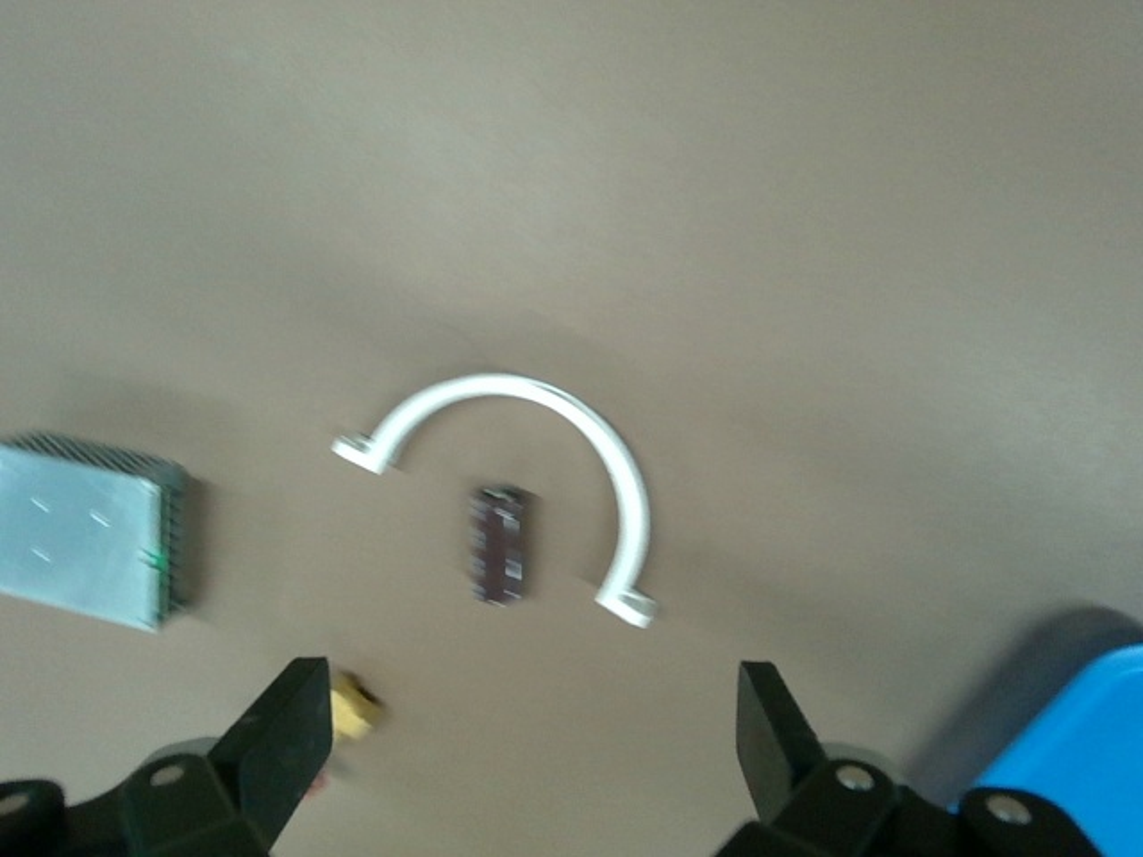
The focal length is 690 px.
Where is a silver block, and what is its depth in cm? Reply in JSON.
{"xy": [90, 529], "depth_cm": 41.4}
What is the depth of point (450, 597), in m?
0.424
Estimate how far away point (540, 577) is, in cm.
41.1
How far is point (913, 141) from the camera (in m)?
0.334
